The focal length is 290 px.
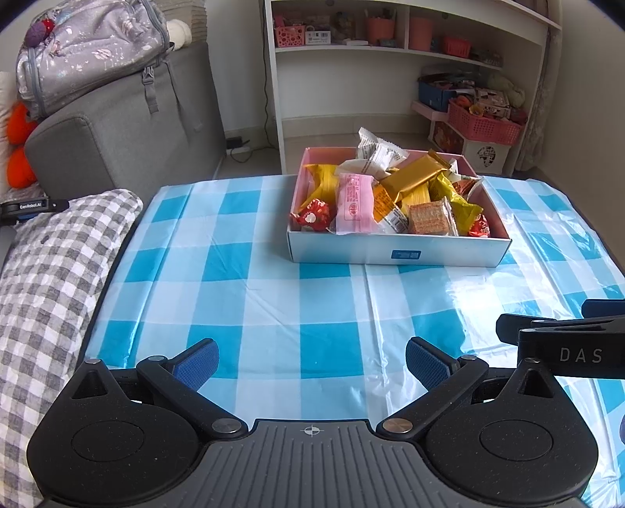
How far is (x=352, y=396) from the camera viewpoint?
0.230 metres

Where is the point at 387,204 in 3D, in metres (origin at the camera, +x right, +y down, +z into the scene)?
(0.083, -0.073, 0.313)

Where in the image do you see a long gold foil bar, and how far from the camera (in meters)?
[414,176], 0.329 meters

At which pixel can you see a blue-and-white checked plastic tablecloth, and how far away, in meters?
[274, 273], 0.319 meters

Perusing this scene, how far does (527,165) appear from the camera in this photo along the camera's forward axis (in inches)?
37.46

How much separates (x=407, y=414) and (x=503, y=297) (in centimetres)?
28.9

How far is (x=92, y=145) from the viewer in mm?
325

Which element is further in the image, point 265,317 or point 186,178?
point 186,178

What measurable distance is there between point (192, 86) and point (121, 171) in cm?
47.9

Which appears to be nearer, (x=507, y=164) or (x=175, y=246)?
(x=175, y=246)

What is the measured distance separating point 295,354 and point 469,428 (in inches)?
8.44

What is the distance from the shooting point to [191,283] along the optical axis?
31.1cm

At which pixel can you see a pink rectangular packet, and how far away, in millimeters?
(354,203), 275 millimeters

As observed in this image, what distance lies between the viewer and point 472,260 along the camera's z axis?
299 mm

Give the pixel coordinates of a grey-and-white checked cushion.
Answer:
(51, 281)

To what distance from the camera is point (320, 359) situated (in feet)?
0.834

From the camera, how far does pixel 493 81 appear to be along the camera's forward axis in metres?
0.835

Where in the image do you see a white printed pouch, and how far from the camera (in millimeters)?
[377,150], 335 millimeters

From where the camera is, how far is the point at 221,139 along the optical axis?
1058mm

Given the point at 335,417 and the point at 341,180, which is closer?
the point at 335,417

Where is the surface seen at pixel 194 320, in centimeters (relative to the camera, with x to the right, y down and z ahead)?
(-12.2, 5.1, 28.0)

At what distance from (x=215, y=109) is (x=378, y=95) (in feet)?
2.365
